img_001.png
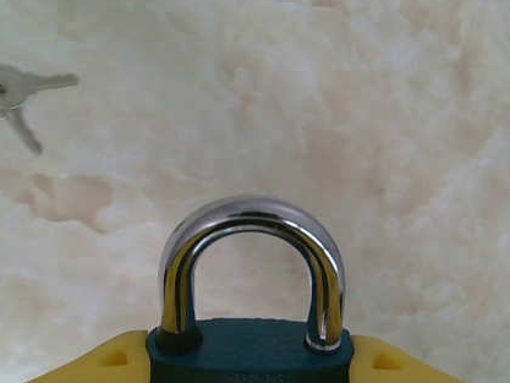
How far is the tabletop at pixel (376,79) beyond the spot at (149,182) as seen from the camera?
around 0.085 m
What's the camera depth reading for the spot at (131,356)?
around 0.082 m
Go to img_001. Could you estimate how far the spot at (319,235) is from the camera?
around 0.078 m
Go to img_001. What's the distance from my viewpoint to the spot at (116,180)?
around 0.244 m
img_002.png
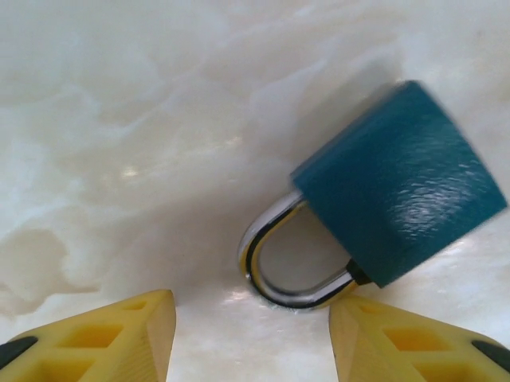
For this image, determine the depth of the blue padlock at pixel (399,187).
around 0.067 m
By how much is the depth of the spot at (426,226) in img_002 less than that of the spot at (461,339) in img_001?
0.390 m
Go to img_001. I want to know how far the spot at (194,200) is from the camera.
around 0.272 m
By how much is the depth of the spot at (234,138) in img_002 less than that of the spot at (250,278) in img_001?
0.221 m
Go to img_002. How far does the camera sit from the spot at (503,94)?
around 0.073 m
